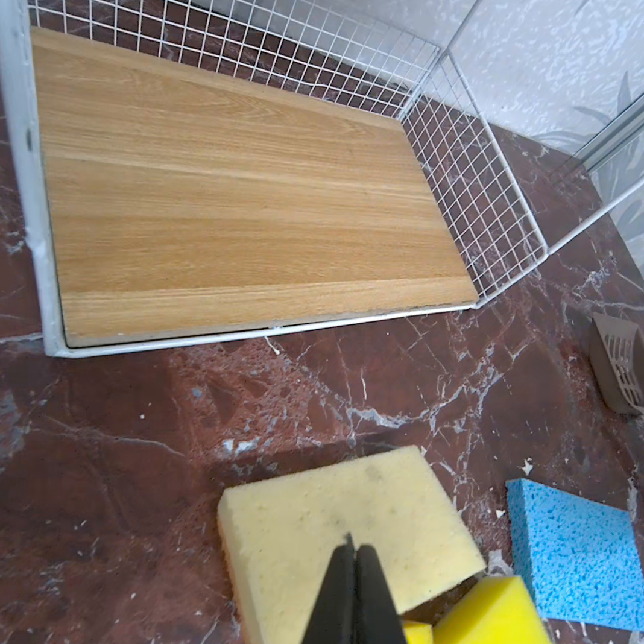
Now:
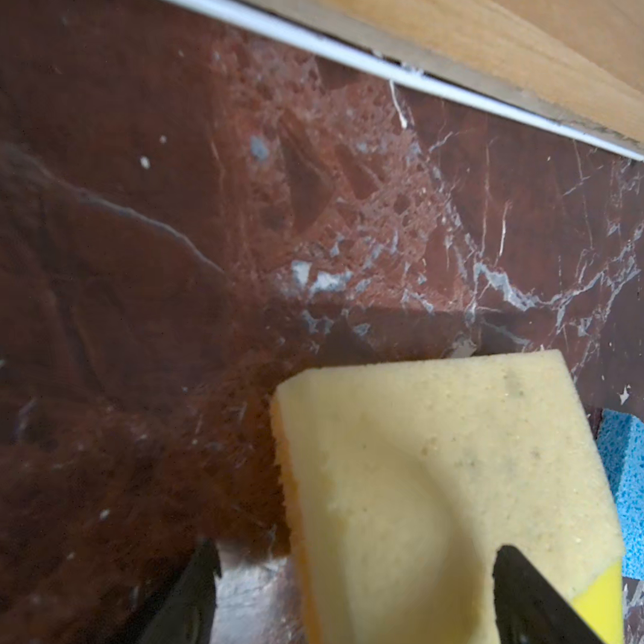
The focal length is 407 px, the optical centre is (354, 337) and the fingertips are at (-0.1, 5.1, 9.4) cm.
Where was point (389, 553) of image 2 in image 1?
[276, 572]
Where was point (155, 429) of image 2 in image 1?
[156, 545]
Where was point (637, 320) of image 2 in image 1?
[516, 408]
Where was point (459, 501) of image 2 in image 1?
[327, 544]
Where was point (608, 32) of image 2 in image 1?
[399, 259]
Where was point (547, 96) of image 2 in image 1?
[361, 309]
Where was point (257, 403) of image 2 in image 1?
[212, 521]
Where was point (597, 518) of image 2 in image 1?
[453, 545]
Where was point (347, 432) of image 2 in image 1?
[249, 515]
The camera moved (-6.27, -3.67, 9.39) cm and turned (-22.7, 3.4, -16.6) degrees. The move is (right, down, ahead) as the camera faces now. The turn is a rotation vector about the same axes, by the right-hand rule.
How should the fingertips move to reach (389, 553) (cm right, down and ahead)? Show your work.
Match in image 1: (276, 572)
Lens distortion: small
Without the rotation = (276, 572) rotated by (22.7, -3.4, 16.6) degrees = (226, 362)
Parallax in y = 362 - 553 = -191 px
Pixels from centre = 362 - 337 = 25 px
Depth = (focal length × move down - pixels from centre × move ahead) / parallax = (407 × (-3.67) - 25 × 9.39) / (-191) = (-1493.69 - 234.75) / (-191) = -1728.44 / (-191) = 9.0 cm
Right of the camera ≈ 0.8 cm
Down from the camera ≈ 4.5 cm
From the fingertips = (right, down, depth) - fingertips = (0.8, 4.5, 9.0) - (-0.1, 5.1, 9.4) = (0.9, -0.6, -0.4) cm
If I closed now, would that point be between the fingertips? yes
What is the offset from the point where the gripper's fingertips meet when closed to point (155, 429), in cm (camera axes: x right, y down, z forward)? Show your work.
Match in image 1: (156, 545)
Lens distortion: small, but non-square pixels can throw off triangulation
Estimated depth ≈ 9.1 cm
Right of the camera ≈ -4.4 cm
Down from the camera ≈ 1.9 cm
From the fingertips = (right, down, depth) - fingertips = (-4.4, 1.9, 9.1) - (-0.1, 5.1, 9.4) = (-4.3, -3.2, -0.3) cm
If I closed now, would that point be between the fingertips? no
